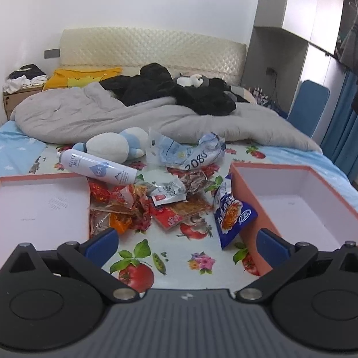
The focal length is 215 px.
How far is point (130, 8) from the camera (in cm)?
145.9
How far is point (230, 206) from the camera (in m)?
0.478
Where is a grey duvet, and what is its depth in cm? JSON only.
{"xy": [102, 115], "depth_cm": 82.2}
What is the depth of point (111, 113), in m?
0.832
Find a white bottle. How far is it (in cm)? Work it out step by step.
Position in the image: (97, 169)
Endpoints: (93, 178), (99, 157)
Apparent span = √((99 - 93)² + (178 - 157)²) = 22 px
Physical span ≈ 5.6 cm
Depth = focal length × physical span / apparent span = 215 × 5.6 / 22 = 54.7 cm
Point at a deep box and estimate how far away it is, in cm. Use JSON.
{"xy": [303, 206], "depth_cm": 63.4}
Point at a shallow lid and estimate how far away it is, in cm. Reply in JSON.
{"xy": [31, 212], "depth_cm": 43.0}
